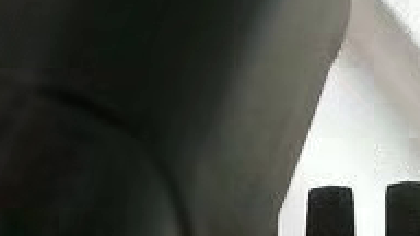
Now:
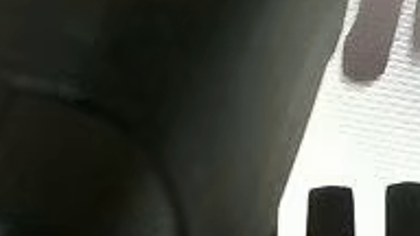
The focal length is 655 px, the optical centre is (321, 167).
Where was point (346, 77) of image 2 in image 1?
out of view
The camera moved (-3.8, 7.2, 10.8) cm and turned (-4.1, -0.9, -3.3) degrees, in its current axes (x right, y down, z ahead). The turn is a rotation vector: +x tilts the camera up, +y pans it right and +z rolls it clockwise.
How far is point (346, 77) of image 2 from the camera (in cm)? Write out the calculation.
Match in image 1: out of view, so can't triangulate
Depth ≈ 28.5 cm
